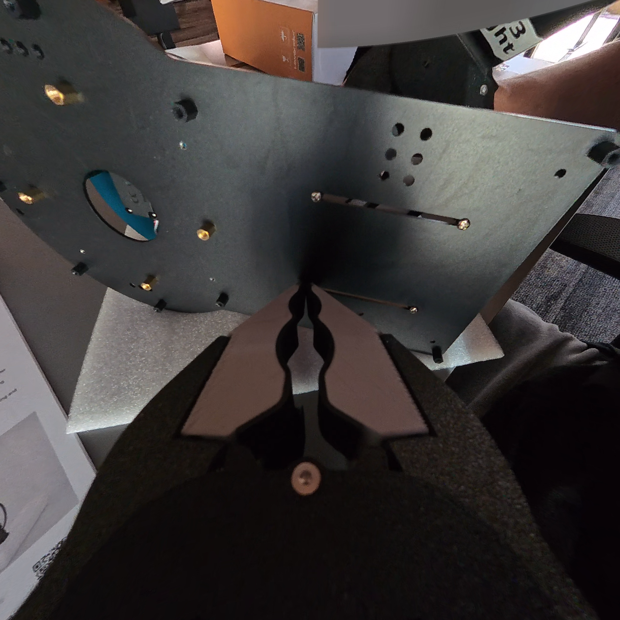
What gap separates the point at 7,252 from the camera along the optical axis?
0.778ft

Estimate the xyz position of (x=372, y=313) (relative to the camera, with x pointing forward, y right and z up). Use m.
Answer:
(0.162, 0.039, -0.002)

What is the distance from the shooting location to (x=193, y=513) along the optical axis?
47 mm

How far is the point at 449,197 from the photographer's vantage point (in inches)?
4.20

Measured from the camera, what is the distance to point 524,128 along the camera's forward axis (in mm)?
87

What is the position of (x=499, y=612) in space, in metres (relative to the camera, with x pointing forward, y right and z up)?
(0.037, 0.027, -0.043)

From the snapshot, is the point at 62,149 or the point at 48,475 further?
the point at 48,475

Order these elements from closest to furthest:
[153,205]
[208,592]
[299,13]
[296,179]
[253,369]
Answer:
[208,592] < [253,369] < [296,179] < [153,205] < [299,13]

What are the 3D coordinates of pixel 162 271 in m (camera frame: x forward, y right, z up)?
(0.170, -0.096, 0.026)

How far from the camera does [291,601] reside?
3.8 centimetres

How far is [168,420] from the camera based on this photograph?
0.216ft

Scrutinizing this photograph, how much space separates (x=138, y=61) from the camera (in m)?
0.09

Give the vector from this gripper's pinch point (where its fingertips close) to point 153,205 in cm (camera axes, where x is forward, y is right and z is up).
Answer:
(-1.6, -8.2, 4.0)

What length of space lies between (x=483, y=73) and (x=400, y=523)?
8.89 inches

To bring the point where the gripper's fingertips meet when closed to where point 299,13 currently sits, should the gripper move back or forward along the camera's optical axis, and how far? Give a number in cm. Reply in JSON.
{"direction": "forward", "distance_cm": 19.6}

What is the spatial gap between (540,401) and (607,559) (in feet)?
0.35

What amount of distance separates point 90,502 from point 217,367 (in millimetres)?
39

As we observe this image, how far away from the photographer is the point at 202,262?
15.8 cm

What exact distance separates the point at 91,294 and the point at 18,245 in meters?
0.11

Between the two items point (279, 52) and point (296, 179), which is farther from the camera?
point (279, 52)

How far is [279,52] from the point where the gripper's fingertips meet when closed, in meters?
0.47

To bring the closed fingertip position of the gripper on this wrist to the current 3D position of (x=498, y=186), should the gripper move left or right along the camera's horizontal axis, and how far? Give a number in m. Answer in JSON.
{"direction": "right", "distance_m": 0.073}

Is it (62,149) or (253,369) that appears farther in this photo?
(62,149)

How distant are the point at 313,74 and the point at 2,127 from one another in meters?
0.41

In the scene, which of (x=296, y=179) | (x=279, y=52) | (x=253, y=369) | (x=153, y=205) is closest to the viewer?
(x=253, y=369)

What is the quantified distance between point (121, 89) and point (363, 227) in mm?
112

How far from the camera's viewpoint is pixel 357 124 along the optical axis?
95 mm
